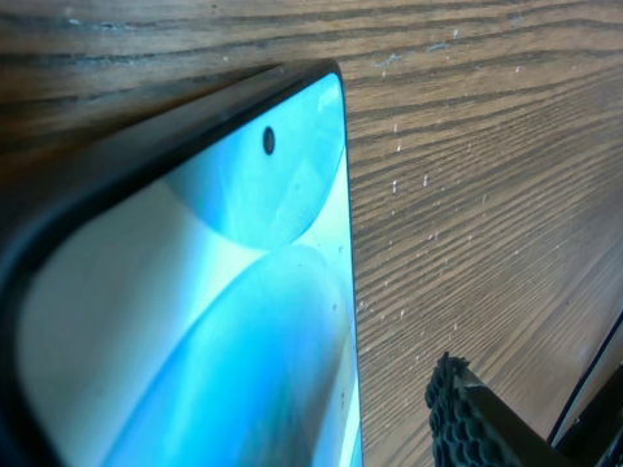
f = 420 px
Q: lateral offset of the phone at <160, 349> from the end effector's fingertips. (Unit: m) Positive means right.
-0.023
